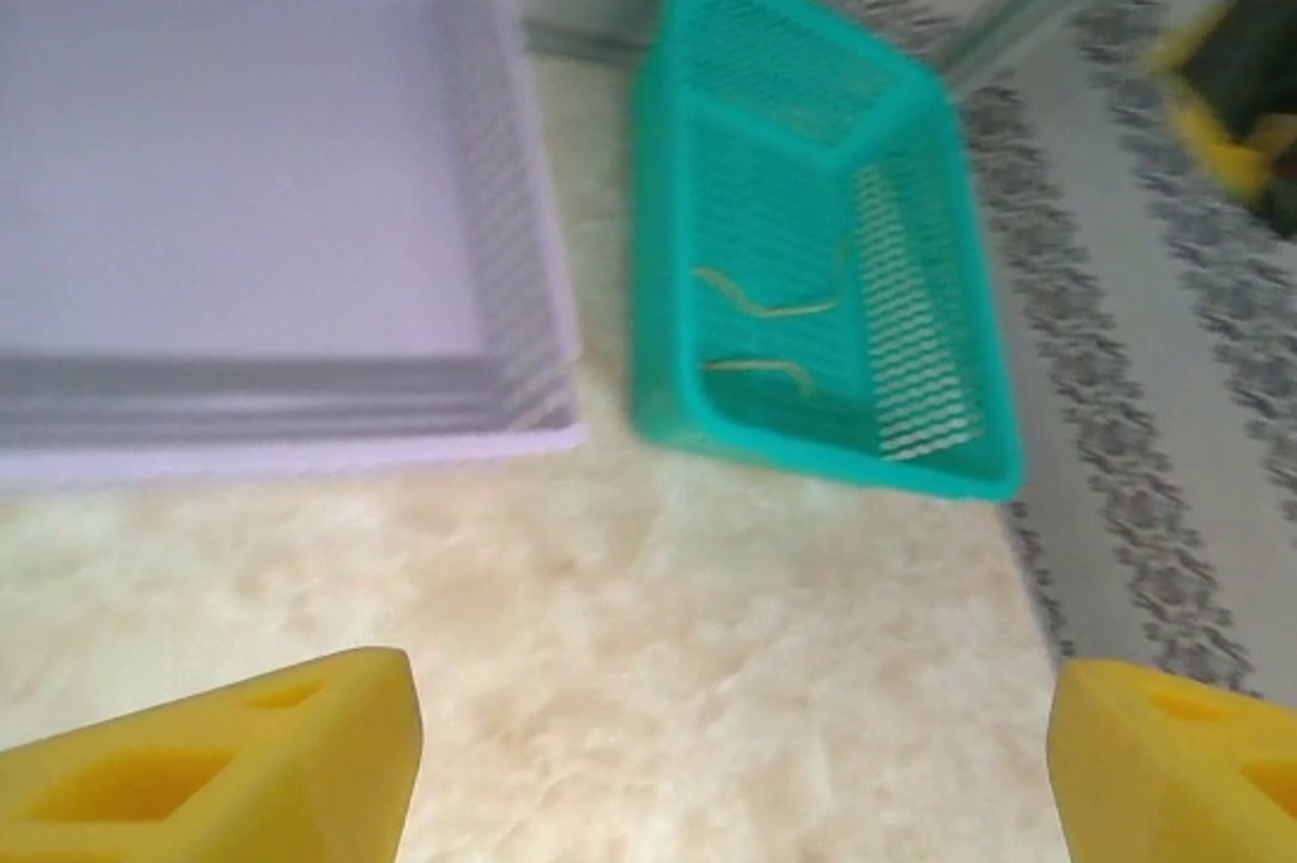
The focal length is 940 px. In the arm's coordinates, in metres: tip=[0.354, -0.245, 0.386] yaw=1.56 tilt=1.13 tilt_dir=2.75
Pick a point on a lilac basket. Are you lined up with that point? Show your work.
Lilac basket: at (518, 208)
Going straight down, the gripper lands at: (123, 857)
Gap right in the picture ≈ 0.084 m
Gap up in the picture ≈ 0.303 m
Picture right, in the arm's axes = (cos(yaw), sin(yaw)) = (cos(1.56), sin(1.56)) = (0.011, 1.000)
Picture up, in the arm's axes = (-sin(yaw), cos(yaw)) = (-1.000, 0.011)
Move = gap right × picture right + gap up × picture up = 0.084 × (0.011, 1.000) + 0.303 × (-1.000, 0.011) = (-0.302, 0.087) m
New position = tip + move = (0.354, -0.245) + (-0.302, 0.087) = (0.052, -0.158) m
Length of the move = √((-0.302)² + 0.087²) = 0.314 m
Lined up (within 0.02 m)? 0.314 ≥ 0.02, so no
